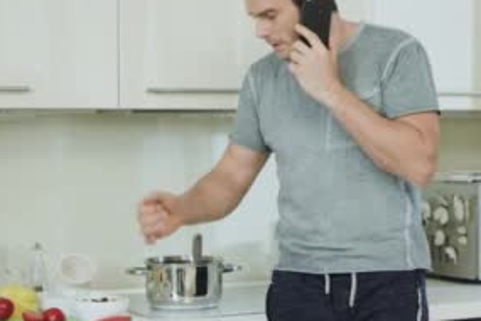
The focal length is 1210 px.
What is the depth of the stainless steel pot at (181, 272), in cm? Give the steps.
Opposite edges: (151, 308), (228, 263)
Real size ≈ 19.8 cm
Size in pixels = √((228 - 151)² + (308 - 263)²) = 89 px
Distance = focal length × real size / size in pixels = 1210 × 19.8 / 89 = 269.2 cm
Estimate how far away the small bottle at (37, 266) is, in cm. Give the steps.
Opposite edges: (36, 241), (37, 291)
Real size ≈ 12.4 cm
Size in pixels = √((37 - 36)² + (291 - 241)²) = 50 px
Distance = focal length × real size / size in pixels = 1210 × 12.4 / 50 = 300.1 cm
